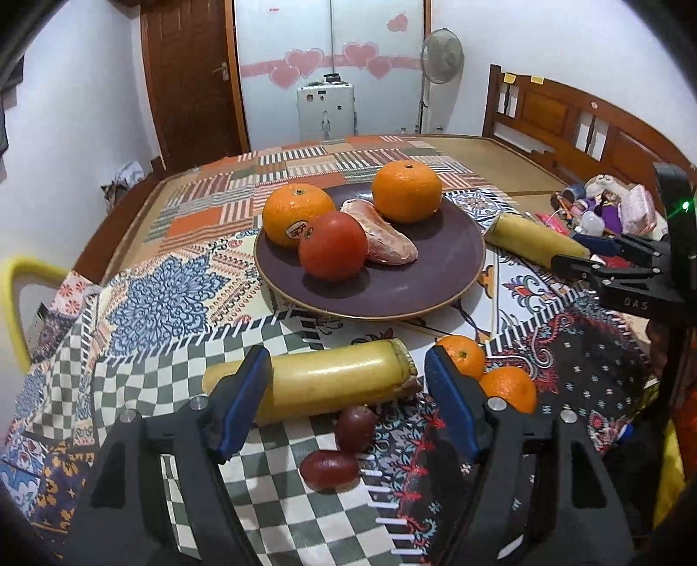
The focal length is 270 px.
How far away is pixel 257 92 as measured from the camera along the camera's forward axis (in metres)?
1.520

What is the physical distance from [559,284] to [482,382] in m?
0.164

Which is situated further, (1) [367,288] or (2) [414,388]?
(1) [367,288]

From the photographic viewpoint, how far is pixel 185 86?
161.4 cm

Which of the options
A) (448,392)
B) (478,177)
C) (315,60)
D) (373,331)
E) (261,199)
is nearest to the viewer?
(448,392)

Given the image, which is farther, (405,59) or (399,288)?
(405,59)

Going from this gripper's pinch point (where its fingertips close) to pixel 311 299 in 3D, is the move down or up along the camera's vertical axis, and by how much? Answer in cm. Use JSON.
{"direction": "up", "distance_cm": 2.3}

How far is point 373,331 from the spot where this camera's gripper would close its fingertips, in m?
0.049

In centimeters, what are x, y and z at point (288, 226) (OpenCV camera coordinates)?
(-4.6, -4.2, 19.7)

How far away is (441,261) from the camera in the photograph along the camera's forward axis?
0.688 ft

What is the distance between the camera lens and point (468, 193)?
12.89 inches

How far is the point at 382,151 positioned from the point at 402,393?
1092mm

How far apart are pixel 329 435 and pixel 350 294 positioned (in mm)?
96

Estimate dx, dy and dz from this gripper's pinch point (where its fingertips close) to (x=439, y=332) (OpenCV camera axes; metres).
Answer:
(0.061, 0.000, 0.042)

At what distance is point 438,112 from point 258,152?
1.490 meters

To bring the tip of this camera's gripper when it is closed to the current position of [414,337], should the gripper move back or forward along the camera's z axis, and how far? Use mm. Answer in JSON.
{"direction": "forward", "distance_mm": 40}

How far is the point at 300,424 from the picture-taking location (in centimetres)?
13.1

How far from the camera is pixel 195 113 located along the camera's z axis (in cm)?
183.4

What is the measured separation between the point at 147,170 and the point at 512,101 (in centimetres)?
292.2

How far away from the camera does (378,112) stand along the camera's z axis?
1.847m

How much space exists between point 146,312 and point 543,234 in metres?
0.380

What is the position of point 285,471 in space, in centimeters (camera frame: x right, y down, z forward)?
(-3.3, 9.9, 11.0)

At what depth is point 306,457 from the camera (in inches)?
4.27

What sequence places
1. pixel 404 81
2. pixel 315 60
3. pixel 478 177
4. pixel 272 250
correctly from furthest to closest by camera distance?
pixel 404 81
pixel 315 60
pixel 478 177
pixel 272 250

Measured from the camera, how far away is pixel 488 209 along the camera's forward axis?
0.978 ft

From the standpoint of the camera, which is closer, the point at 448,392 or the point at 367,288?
the point at 448,392

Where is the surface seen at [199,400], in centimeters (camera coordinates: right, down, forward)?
(-4.7, 3.7, 6.8)
